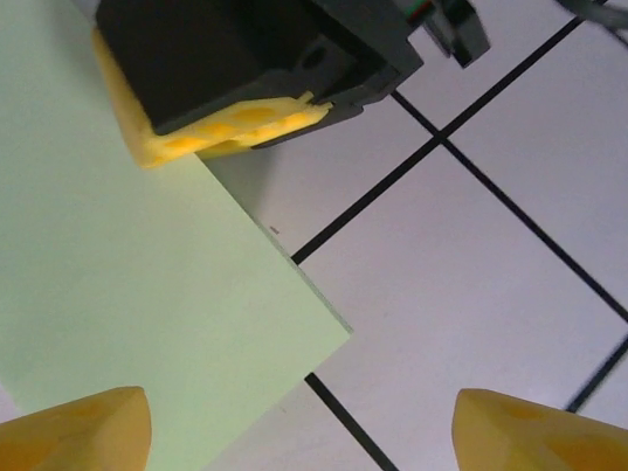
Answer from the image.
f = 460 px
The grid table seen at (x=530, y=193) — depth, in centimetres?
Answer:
About 18.3 cm.
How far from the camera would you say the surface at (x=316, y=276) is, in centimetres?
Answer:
16.4 cm, roughly.
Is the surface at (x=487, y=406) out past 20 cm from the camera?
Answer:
no
